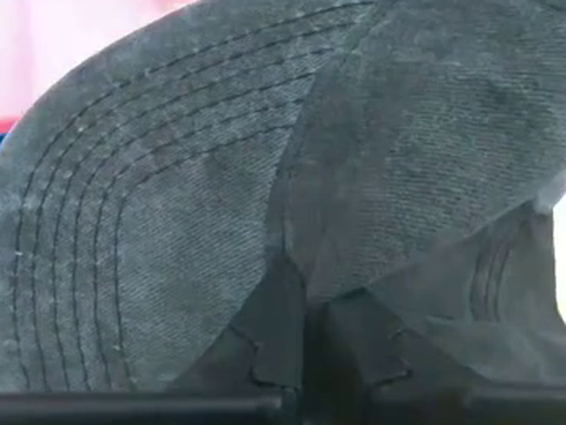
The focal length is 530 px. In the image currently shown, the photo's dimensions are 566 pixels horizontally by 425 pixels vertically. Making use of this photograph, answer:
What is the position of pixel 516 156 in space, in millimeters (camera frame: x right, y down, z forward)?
(45, -11, 103)

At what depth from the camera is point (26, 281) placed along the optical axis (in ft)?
0.376

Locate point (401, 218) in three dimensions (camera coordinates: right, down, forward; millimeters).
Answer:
(23, 1, 103)

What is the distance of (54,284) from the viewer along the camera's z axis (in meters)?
0.115

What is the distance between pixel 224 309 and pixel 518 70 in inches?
2.99

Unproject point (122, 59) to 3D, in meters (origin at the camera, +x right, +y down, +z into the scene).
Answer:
(-0.035, -0.034, 0.112)

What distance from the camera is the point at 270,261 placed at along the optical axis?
0.111 m

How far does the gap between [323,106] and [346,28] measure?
0.65 inches

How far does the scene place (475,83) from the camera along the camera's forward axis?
10.1 cm

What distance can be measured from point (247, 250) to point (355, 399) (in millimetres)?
53

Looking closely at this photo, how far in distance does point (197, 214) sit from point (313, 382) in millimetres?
45

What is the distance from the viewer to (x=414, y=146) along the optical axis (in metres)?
0.103

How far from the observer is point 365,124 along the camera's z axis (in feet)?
0.345

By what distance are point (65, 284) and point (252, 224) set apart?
0.144ft

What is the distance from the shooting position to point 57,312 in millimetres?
115

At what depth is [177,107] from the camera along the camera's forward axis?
0.112 m

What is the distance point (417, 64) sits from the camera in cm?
10.3

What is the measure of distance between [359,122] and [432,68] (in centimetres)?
1.7
